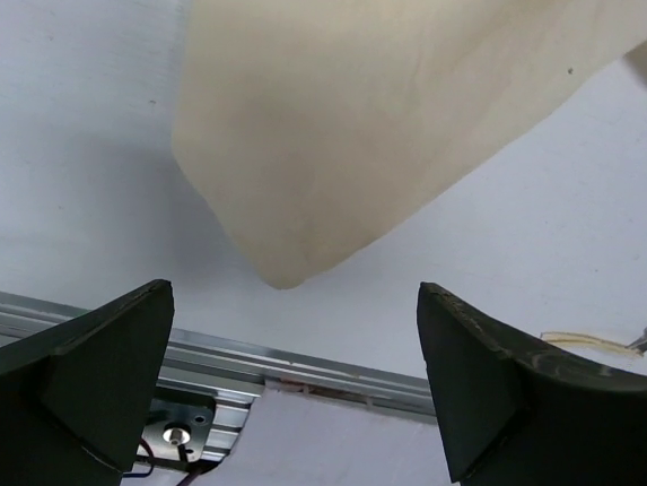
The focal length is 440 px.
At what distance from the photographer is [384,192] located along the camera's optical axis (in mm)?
235

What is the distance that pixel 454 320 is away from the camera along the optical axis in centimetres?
11.1

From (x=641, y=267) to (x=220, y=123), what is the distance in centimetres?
26.3

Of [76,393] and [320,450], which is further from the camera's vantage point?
[320,450]

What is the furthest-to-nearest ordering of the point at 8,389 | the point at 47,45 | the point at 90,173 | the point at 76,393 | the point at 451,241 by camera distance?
the point at 451,241
the point at 90,173
the point at 47,45
the point at 76,393
the point at 8,389

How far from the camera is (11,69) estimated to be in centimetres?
18.9

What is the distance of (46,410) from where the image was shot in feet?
0.257

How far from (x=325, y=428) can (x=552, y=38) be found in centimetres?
28.7

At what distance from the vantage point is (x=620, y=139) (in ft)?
0.745

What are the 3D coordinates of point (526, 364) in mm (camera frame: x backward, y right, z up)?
(-80, 36, -22)

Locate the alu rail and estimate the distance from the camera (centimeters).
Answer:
[295,364], 30.3 centimeters

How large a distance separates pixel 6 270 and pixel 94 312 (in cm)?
18.4

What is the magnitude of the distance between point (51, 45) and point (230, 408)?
0.825 feet

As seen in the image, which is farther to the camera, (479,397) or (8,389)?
(479,397)

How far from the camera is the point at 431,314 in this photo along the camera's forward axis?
0.132 meters

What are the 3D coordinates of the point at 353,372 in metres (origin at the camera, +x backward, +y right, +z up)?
(-0.311, 0.021, -0.090)

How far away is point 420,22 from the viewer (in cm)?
19.0

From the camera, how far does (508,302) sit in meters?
0.284
